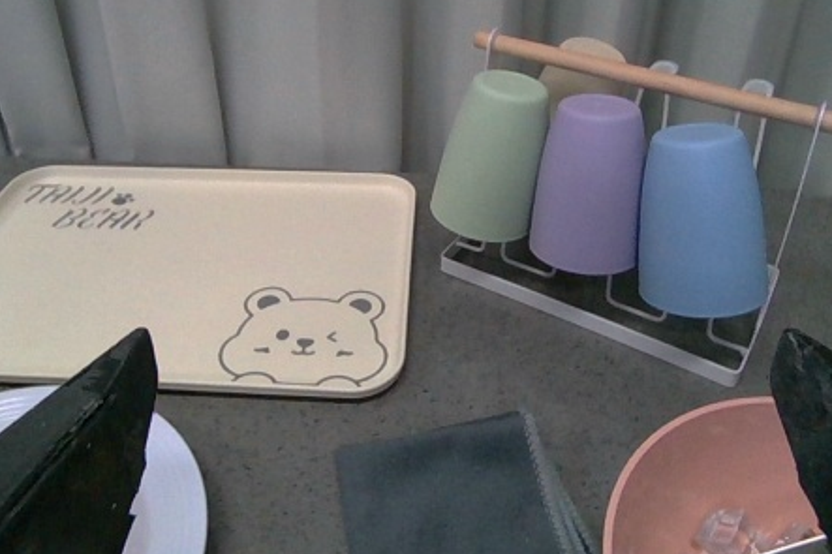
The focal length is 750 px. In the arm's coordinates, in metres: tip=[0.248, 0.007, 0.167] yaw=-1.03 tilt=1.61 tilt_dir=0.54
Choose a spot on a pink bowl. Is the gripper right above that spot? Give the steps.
Pink bowl: at (656, 489)
Spot straight below the gripper: below the image
Error right in the image ~ 0.110 m
Error up in the image ~ 0.159 m
Image right, in the arm's axes = (cos(yaw), sin(yaw)) = (cos(-1.03), sin(-1.03)) = (0.515, -0.857)
Image up, in the arm's axes = (-sin(yaw), cos(yaw)) = (0.857, 0.515)
Move = error right * image right + error up * image up = 0.110 * (0.515, -0.857) + 0.159 * (0.857, 0.515) = (0.193, -0.012) m
New position = tip + move = (0.248, 0.007) + (0.193, -0.012) = (0.441, -0.005) m
Distance to move = sqrt(0.193**2 + (-0.012)**2) = 0.193 m
Lined up (within 0.02 m)? 0.193 >= 0.02, so no
